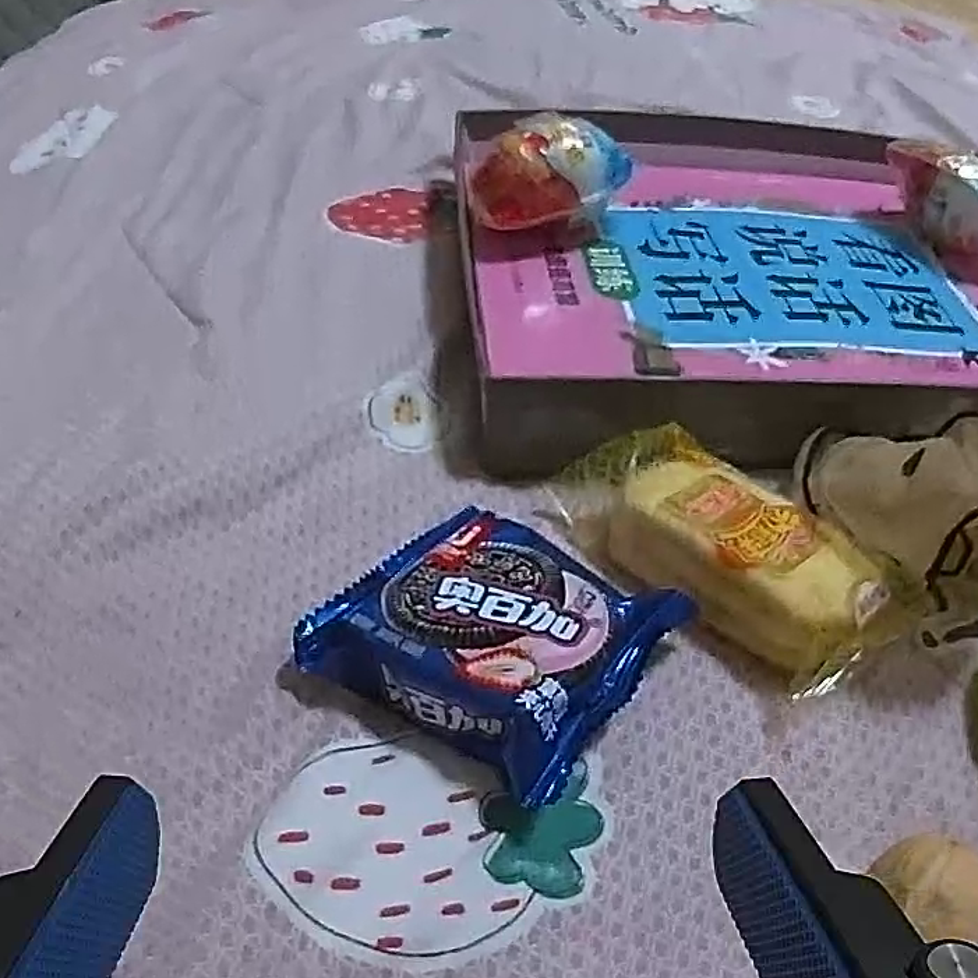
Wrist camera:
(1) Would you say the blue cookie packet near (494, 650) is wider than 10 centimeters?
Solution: No
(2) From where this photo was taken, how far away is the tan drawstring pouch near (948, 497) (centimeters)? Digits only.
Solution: 18.2
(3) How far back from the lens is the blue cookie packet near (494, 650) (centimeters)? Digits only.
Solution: 18.5
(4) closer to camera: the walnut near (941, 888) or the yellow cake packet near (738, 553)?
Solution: walnut
